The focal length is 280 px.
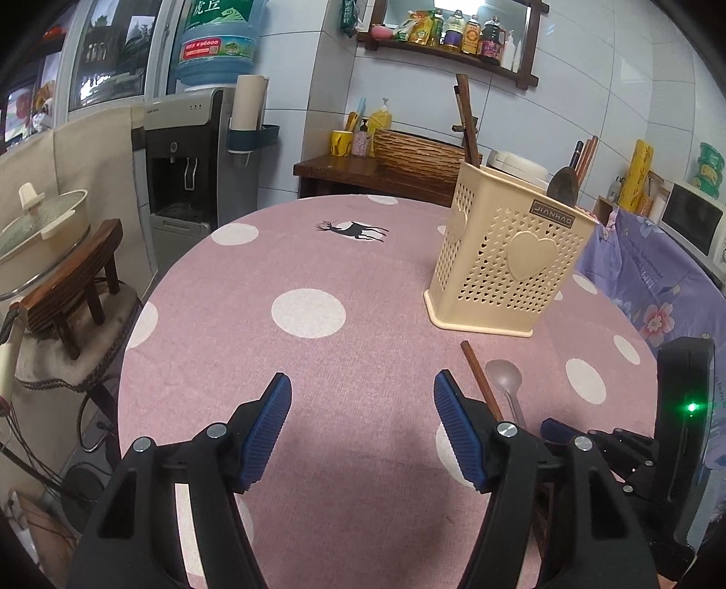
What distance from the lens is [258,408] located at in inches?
3.38

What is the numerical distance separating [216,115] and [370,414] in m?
0.783

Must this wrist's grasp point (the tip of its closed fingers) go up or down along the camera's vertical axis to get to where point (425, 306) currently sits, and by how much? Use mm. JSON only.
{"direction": "up", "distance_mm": 33}

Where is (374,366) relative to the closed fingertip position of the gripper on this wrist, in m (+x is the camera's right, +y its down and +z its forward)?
(0.009, 0.015, 0.091)

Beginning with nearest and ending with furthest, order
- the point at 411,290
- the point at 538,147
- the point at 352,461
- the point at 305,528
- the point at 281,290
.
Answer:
the point at 305,528
the point at 352,461
the point at 281,290
the point at 411,290
the point at 538,147

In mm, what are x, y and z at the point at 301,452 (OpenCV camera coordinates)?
(-39, 93, 154)

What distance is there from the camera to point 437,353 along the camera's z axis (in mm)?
244

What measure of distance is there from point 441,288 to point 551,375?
0.154 metres

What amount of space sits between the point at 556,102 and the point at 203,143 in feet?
4.511

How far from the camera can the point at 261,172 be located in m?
0.879

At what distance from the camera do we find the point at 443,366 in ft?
0.763

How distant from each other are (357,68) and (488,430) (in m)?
1.350

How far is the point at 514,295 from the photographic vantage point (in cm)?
24.8

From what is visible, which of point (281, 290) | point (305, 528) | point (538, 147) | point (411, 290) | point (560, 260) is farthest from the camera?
point (538, 147)

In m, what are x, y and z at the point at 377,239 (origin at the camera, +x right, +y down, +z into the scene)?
(0.021, -0.097, 0.409)

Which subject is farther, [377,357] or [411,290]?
[411,290]

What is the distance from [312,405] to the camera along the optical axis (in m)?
0.184

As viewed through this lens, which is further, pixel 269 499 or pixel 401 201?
pixel 401 201

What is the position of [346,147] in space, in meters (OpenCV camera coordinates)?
(-0.069, -0.625, 0.984)

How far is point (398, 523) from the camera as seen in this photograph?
12.5 centimetres

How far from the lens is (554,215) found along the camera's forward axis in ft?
0.617

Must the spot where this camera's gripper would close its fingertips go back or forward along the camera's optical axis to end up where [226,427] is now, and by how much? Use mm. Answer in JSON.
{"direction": "back", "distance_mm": 59}

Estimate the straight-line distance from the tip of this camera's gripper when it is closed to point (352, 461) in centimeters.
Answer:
6.9

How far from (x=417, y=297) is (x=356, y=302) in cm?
7.2

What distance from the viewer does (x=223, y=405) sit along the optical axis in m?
0.167

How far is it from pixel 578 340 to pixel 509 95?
112.7cm
